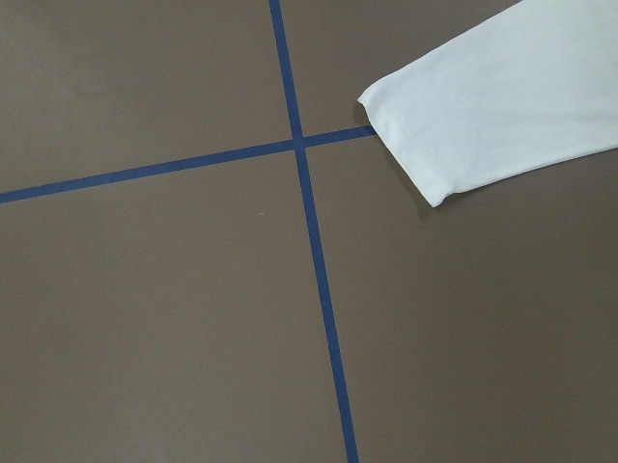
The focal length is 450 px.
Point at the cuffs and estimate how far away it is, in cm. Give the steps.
Location: (409, 156)
Endpoints: (363, 94), (443, 199)
Size in pixels = √((443 - 363)² + (199 - 94)²) = 132 px
Actual size ≈ 12.3 cm
Distance = focal length × actual size / size in pixels = 450 × 12.3 / 132 = 41.9 cm
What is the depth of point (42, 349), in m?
0.434
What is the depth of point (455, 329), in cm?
41.2
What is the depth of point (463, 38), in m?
0.422
